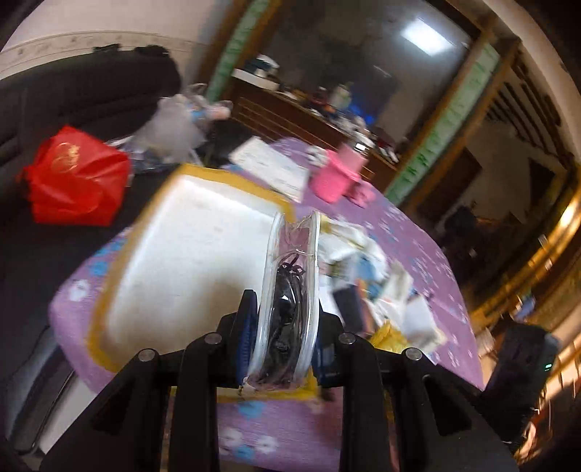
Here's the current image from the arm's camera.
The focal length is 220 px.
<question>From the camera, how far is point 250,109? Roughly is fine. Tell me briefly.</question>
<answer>Maybe 1.19 m.</answer>
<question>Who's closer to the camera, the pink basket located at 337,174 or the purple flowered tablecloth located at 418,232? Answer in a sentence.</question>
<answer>The nearer one is the pink basket.</answer>
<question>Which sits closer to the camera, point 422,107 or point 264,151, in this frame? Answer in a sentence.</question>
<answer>Point 264,151 is nearer the lens.</answer>
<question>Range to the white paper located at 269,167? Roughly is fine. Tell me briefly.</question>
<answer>0.48 m or so.</answer>
